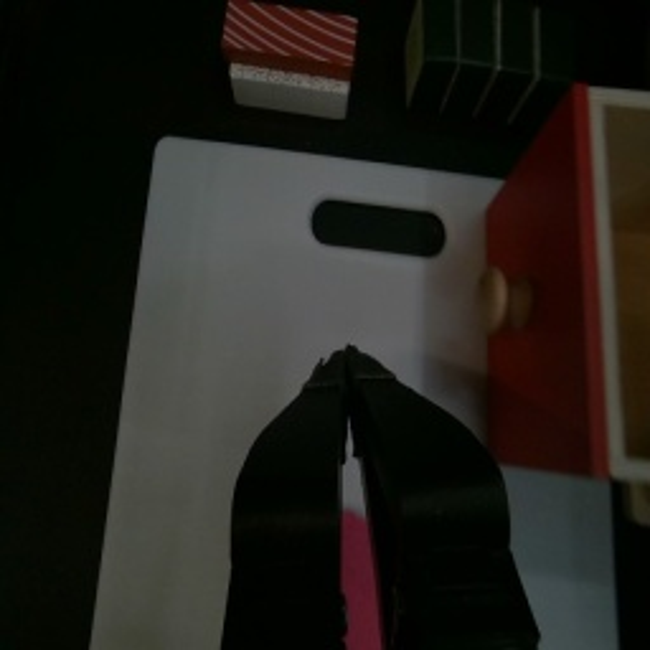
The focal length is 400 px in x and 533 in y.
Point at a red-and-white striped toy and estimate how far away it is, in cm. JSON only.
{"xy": [288, 24], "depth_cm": 21.0}
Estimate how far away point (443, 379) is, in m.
0.207
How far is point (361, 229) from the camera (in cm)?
21.9
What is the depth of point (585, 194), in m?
0.140
